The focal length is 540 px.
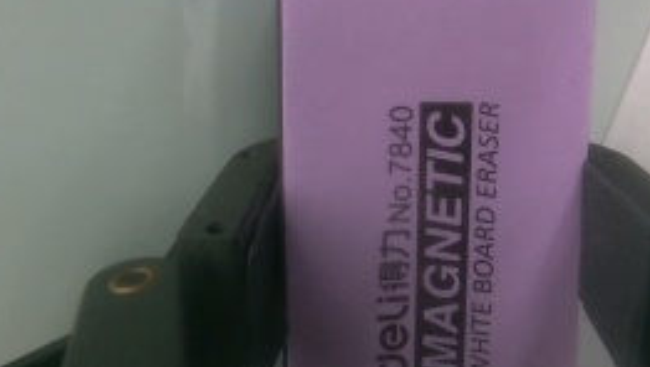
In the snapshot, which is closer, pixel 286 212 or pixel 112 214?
pixel 286 212

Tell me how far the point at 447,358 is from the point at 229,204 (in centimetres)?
3.8

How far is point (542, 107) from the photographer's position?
0.255 ft

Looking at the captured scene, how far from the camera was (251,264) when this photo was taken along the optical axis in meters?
0.070

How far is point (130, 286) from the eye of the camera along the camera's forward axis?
0.219 ft

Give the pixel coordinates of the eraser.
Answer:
(442, 157)

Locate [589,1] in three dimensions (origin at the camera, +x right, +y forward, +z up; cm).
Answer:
(4.0, 7.7, 2.8)

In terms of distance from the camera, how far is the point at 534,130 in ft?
0.255

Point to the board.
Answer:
[33,73]

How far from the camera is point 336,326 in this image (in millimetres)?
79

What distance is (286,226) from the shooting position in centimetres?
7.9

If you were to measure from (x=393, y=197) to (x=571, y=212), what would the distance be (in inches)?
1.08

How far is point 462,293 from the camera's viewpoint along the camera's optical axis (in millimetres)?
78

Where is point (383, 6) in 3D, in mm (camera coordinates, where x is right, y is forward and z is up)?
(8, 76, 26)

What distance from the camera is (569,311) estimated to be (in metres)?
0.080

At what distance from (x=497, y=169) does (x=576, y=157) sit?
1.3 cm

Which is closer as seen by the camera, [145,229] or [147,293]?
[147,293]
